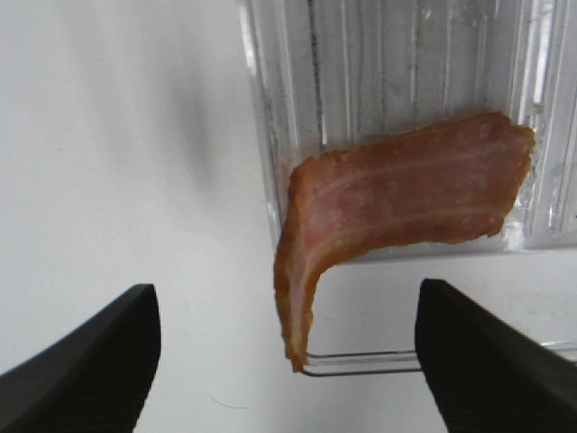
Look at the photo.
The depth of the surface at (314, 18) is 14.4 cm.
The depth of the surface at (286, 41) is 14.7 cm.
The depth of the surface at (110, 341) is 9.0 cm.
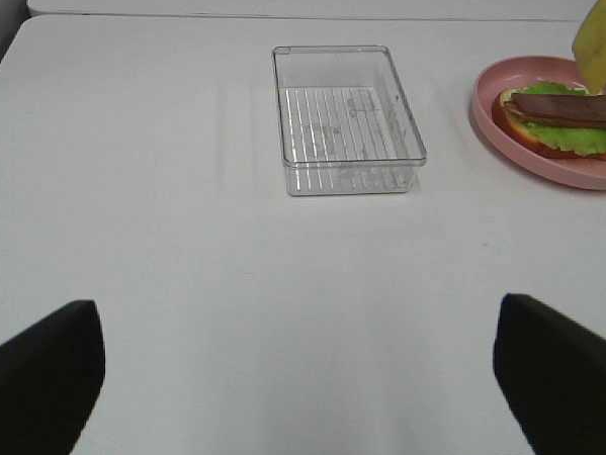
The depth of the surface at (270, 90) is 57.9 cm.
The depth of the surface at (53, 417) is 10.0 cm.
The depth of the surface at (233, 301) is 40.4 cm.
